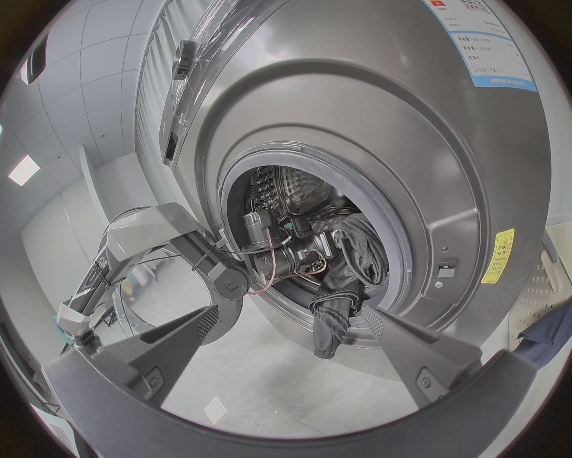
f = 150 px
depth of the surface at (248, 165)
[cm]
17.2 centimeters.
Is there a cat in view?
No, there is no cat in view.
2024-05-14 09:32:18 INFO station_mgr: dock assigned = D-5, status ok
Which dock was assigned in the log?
The assigned dock was D-5.
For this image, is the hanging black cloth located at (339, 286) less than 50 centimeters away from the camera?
Yep.
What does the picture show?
A wide-angle view shows a robot arm reaching into an open grey front-loading washing machine with dark cloth spilling out of its drum.
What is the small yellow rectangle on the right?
It is a yellow sticker with dark printing.
